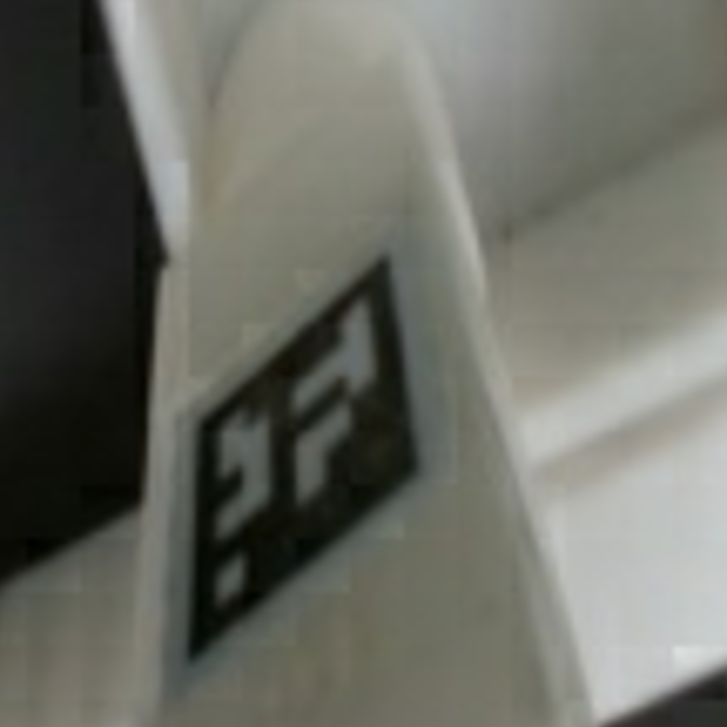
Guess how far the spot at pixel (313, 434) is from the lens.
The spot at pixel (313, 434) appears at a camera distance of 0.089 metres.
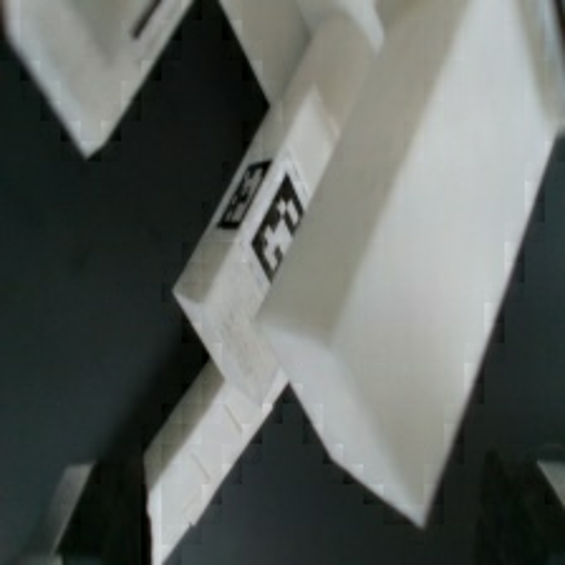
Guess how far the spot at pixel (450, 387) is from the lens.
The spot at pixel (450, 387) appears at a camera distance of 0.087 metres.
